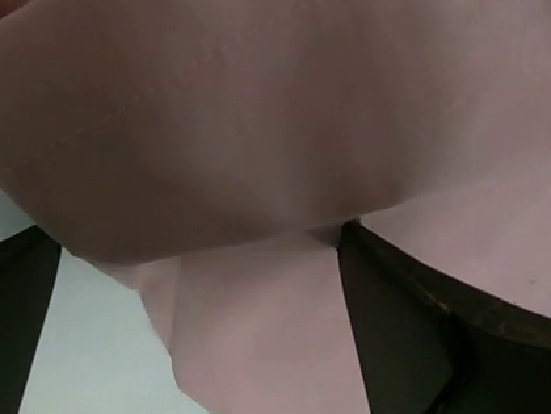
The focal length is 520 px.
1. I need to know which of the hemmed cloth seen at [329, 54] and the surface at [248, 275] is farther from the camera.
The surface at [248, 275].
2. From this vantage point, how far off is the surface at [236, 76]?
Approx. 10.4 cm.
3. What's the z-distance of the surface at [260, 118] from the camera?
Approx. 11.1 cm.
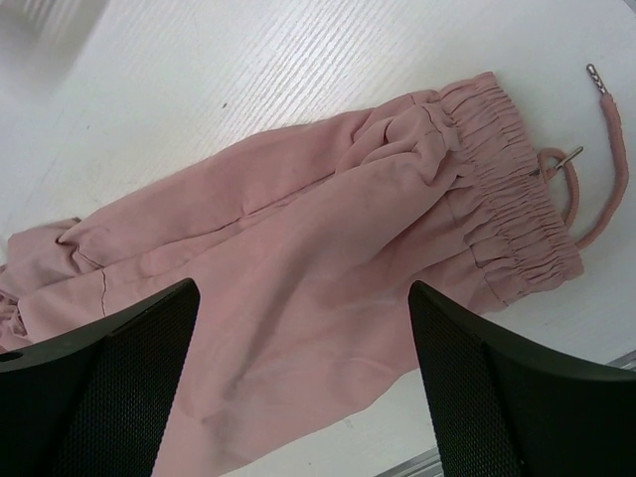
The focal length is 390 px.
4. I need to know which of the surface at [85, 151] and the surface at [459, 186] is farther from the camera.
The surface at [85, 151].
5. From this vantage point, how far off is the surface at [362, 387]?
Approx. 26.5 cm.
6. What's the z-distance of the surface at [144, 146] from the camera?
Approx. 29.1 cm.
